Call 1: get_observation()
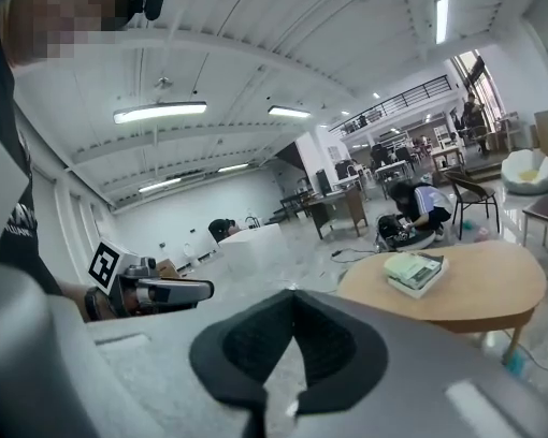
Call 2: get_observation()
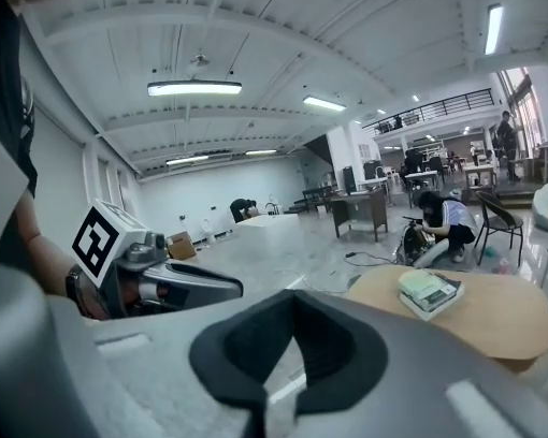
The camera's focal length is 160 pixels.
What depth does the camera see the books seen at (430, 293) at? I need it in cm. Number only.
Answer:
46
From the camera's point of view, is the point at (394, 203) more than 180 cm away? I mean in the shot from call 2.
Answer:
yes
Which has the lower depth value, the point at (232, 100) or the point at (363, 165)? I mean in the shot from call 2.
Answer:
point at (232, 100)
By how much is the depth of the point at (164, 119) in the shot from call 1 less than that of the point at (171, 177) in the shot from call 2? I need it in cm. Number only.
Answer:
222
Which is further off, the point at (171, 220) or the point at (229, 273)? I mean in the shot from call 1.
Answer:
point at (171, 220)
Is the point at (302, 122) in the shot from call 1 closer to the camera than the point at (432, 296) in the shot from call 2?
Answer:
no
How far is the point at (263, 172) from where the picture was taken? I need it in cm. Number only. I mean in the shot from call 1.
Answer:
511
